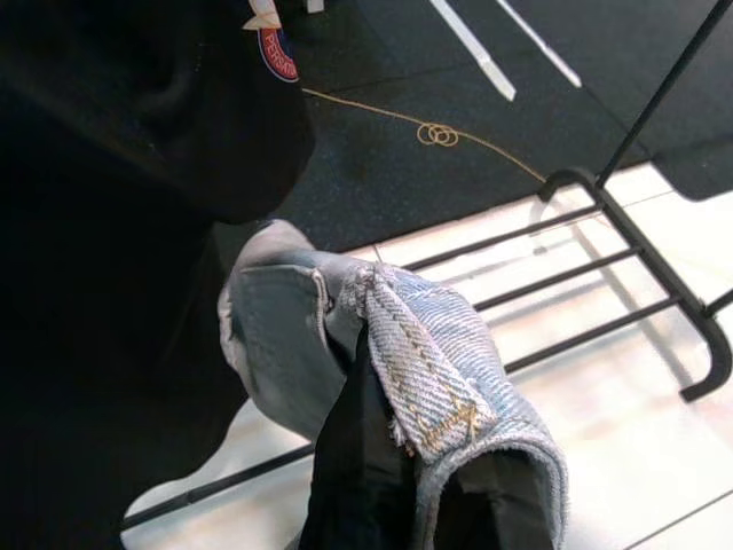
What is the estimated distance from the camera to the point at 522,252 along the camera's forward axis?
97.9cm

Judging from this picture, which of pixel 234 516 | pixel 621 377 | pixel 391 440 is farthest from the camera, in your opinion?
pixel 621 377

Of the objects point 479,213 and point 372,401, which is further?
point 479,213

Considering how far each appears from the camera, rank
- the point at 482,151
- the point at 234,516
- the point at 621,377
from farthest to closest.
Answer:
the point at 482,151, the point at 621,377, the point at 234,516

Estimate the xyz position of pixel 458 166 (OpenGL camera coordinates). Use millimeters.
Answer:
(197, 244, -1069)

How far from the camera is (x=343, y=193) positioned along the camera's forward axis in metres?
1.003

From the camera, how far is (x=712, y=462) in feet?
2.604

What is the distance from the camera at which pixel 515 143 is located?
1122 mm

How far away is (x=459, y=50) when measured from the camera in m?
1.286

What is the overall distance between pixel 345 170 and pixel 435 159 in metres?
0.212

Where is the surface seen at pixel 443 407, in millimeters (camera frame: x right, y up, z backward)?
(9, -18, -62)

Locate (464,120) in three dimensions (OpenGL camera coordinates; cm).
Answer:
(22.6, 37.4, -114.5)

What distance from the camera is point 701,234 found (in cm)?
103.5

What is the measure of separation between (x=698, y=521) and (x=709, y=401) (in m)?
0.218

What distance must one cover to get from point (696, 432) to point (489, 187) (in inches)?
24.06

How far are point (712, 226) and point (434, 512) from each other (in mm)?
1256

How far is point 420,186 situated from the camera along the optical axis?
1.031m

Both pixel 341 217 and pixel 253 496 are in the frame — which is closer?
pixel 253 496

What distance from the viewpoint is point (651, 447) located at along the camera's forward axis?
79.8 cm

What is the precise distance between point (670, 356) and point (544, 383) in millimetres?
273

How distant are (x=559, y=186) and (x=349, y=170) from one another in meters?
0.456

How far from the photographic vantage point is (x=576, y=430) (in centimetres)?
80.0

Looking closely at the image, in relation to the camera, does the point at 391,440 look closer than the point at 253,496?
Yes
